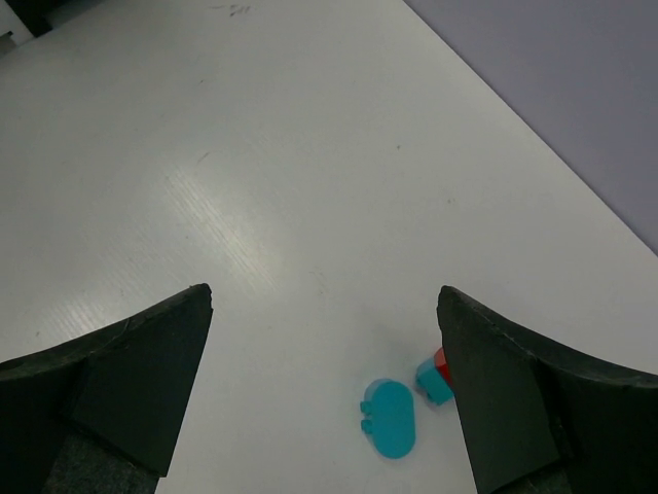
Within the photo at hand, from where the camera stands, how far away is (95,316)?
1.195 ft

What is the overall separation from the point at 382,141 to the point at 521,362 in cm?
39.0

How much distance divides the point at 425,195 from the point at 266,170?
0.559 ft

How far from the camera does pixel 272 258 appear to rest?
1.306ft

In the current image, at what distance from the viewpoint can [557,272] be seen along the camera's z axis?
0.435 m

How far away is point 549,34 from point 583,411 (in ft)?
1.434

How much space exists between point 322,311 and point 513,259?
0.213 metres

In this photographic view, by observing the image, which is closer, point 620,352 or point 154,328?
point 154,328

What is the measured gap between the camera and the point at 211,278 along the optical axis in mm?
386

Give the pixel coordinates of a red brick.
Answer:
[442, 362]

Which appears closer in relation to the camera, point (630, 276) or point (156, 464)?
point (156, 464)

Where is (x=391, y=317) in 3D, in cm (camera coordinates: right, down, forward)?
(5.4, 7.2, 39.9)

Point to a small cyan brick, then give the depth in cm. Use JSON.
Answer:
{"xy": [431, 382], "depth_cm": 36.0}

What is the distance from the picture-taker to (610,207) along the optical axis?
46.6 centimetres

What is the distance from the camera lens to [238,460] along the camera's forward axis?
351 mm

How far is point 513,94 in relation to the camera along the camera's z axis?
46.7cm

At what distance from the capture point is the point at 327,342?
1.266 feet

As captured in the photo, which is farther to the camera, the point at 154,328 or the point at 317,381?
the point at 317,381

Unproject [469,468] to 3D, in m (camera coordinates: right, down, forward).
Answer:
(0.124, 0.210, 0.374)
